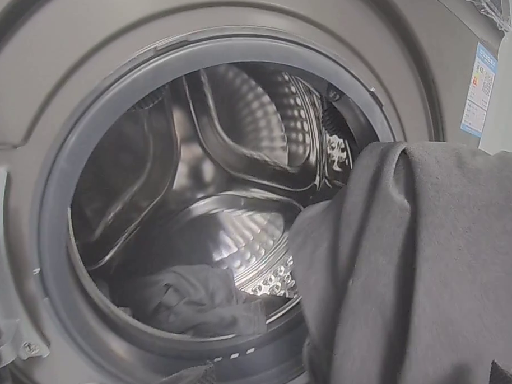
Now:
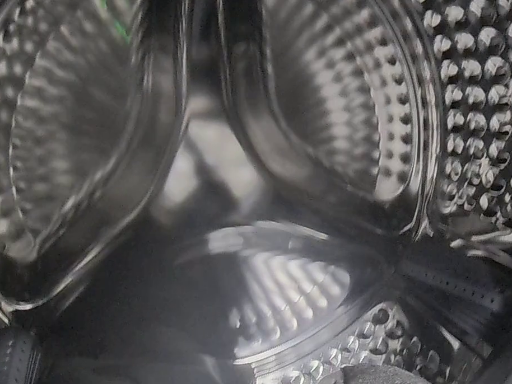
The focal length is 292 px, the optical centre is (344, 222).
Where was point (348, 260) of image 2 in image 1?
[279, 209]
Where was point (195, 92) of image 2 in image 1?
[181, 129]
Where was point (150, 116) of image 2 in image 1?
[159, 150]
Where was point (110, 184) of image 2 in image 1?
[143, 187]
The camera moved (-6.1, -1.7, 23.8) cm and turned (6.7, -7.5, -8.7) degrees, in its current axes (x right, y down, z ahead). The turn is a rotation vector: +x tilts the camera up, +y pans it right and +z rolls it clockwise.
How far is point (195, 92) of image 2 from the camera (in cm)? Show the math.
Match in image 1: (181, 129)
Lens distortion: too large to triangulate
Depth ≈ 19.3 cm
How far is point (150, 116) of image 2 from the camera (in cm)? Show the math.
Match in image 1: (159, 150)
Lens distortion: too large to triangulate
Depth ≈ 18.1 cm
